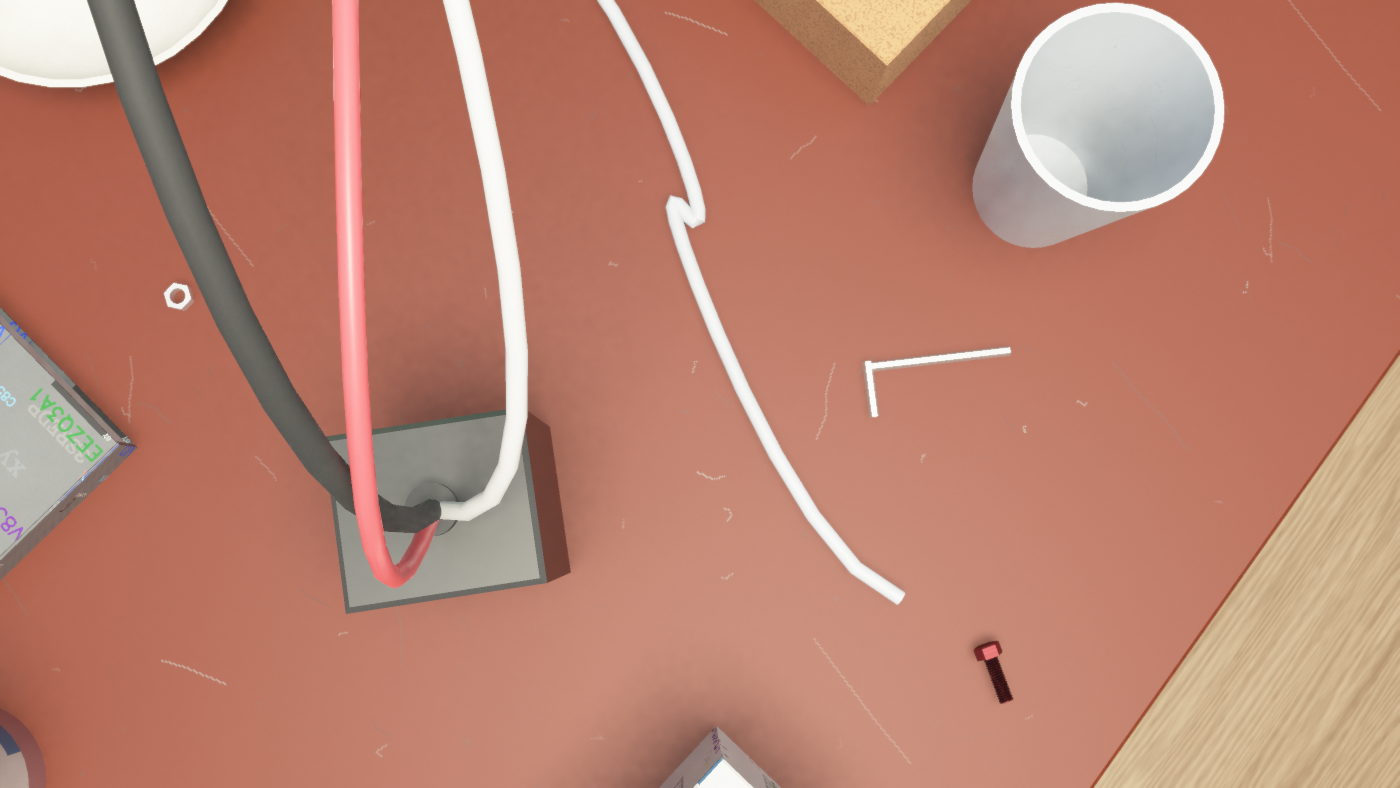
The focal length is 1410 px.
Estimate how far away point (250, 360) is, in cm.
28.0
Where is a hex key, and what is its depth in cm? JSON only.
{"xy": [921, 361], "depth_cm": 56.9}
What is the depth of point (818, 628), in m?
0.563
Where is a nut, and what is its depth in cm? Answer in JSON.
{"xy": [172, 293], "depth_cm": 56.9}
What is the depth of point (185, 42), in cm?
54.9
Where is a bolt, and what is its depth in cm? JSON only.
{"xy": [994, 669], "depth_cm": 55.5}
